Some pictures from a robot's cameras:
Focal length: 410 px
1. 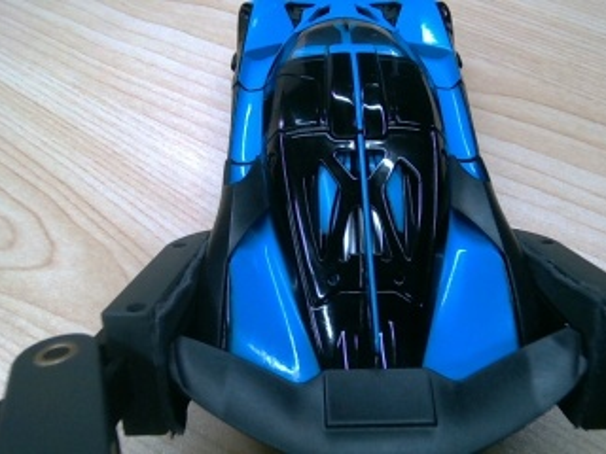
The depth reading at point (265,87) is 9 cm.
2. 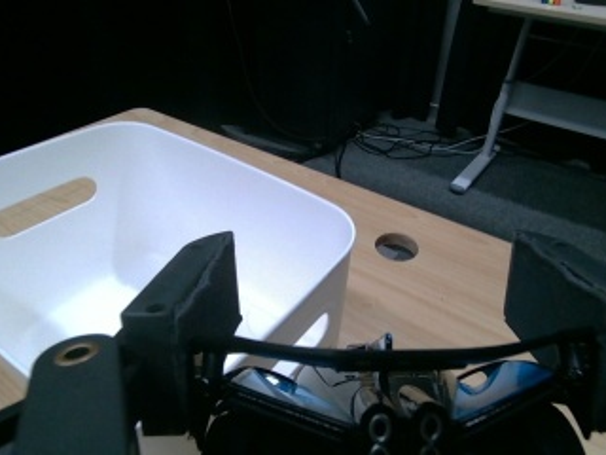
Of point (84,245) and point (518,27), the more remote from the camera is point (518,27).
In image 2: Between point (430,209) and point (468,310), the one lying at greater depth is point (430,209).
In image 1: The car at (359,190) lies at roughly 7 cm from the camera.
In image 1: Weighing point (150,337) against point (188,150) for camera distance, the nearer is point (150,337).
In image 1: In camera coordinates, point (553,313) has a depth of 7 cm.
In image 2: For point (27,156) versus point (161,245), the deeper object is point (161,245).
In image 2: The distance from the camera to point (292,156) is 195 cm.
